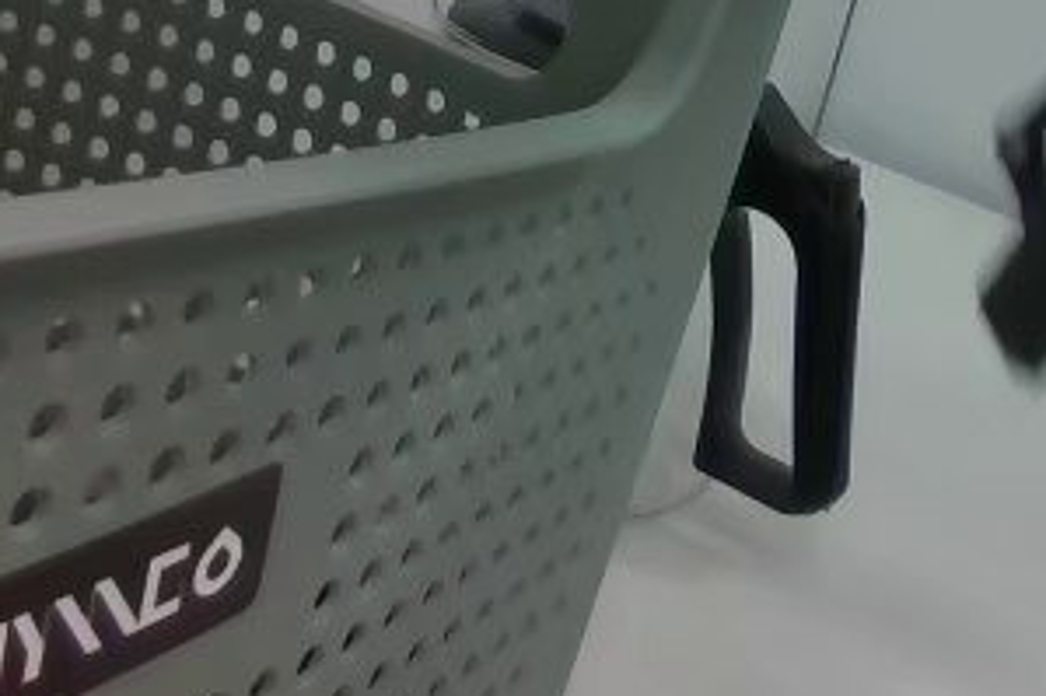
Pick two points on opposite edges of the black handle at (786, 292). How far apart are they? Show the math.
Actual span ≈ 9.7 cm
Opposite edges: (768, 504), (801, 127)
Span in the image = √((801 - 768)² + (504 - 127)²) = 378 px
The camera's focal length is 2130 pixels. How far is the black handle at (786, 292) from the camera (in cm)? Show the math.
Depth = focal length · actual span / span in the image = 2130 · 9.7 / 378 = 54.7 cm
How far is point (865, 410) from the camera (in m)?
0.67
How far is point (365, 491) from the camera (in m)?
0.30
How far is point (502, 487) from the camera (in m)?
0.34
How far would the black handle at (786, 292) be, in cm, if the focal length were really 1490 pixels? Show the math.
Depth = focal length · actual span / span in the image = 1490 · 9.7 / 378 = 38.2 cm
